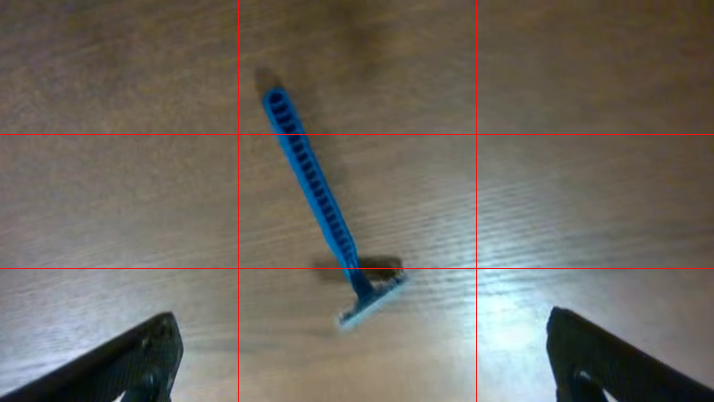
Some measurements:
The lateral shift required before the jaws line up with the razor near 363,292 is 4 millimetres right.
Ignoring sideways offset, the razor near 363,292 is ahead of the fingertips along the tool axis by 76 millimetres.
